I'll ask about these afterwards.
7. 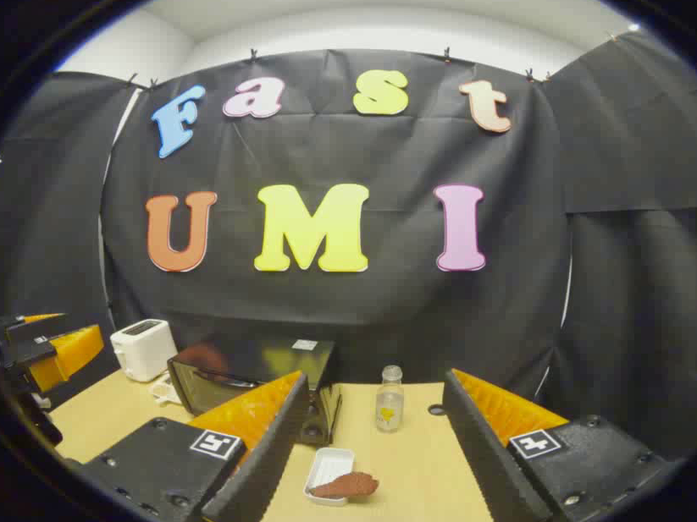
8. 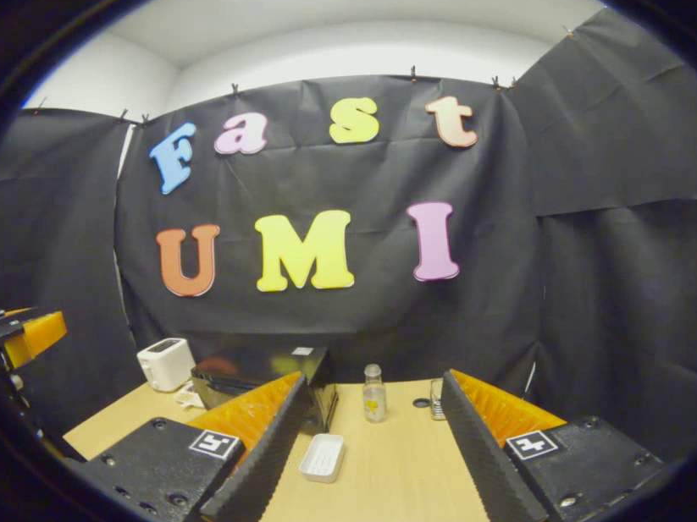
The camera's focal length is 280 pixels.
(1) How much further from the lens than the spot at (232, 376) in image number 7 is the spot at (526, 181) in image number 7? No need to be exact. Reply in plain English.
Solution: Depth difference is 337 mm.
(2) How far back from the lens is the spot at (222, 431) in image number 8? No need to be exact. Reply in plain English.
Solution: The spot at (222, 431) in image number 8 sits about 78 mm away.
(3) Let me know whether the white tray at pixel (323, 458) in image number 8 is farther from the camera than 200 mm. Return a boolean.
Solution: true
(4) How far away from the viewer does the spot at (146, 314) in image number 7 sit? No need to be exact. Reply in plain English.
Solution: Around 860 mm.
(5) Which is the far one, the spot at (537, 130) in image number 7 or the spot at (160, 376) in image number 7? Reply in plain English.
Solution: The spot at (537, 130) in image number 7 is more distant.
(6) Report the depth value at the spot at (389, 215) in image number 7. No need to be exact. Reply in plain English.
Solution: Roughly 823 mm from the viewpoint.
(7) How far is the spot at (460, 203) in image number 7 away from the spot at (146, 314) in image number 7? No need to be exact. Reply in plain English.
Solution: Somewhere around 1271 mm.
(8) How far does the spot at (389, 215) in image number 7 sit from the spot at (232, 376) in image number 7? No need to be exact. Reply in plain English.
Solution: Just about 659 mm.
